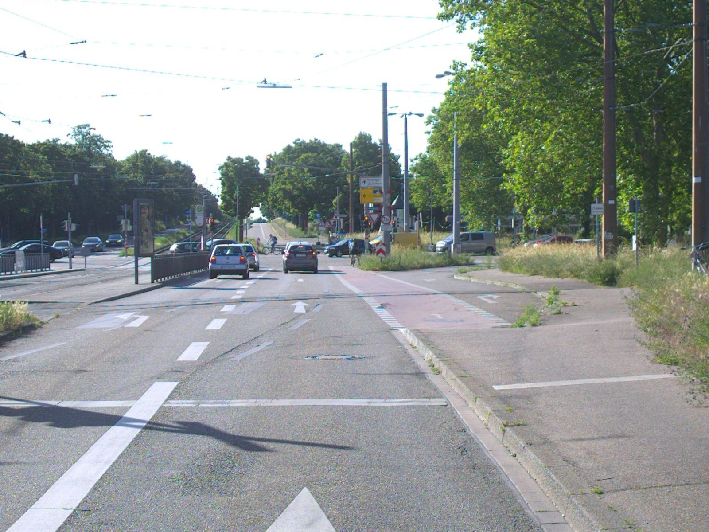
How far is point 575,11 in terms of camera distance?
5614 centimetres

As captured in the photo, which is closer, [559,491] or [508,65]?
[559,491]

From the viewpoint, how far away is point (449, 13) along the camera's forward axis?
57.1m

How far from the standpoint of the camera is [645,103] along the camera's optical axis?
182 ft

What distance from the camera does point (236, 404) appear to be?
13.7m

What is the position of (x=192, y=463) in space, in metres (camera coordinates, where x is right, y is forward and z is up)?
(-1.10, 10.29, -1.33)

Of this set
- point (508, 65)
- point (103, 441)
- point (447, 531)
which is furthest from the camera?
point (508, 65)

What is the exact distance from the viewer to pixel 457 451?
35.7 feet

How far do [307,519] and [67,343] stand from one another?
13647 millimetres

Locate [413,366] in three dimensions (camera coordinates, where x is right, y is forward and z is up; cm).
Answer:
(69, 1763, -115)

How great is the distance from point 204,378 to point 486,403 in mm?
4020

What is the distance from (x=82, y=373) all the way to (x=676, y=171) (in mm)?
41371

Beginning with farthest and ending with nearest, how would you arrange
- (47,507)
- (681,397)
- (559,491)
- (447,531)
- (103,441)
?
1. (681,397)
2. (103,441)
3. (559,491)
4. (47,507)
5. (447,531)

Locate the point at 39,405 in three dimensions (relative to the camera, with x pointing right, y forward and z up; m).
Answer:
(-2.82, 13.54, -1.24)

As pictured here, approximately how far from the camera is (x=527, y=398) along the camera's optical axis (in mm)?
12983

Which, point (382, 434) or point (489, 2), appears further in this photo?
point (489, 2)

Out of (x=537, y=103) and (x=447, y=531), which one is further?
(x=537, y=103)

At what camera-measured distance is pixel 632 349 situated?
1725 centimetres

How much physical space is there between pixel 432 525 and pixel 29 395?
24.1ft

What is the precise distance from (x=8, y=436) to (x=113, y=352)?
808 centimetres

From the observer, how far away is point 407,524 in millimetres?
8115

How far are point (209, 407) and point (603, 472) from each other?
5276 millimetres

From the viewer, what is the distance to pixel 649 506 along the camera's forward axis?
25.9 ft
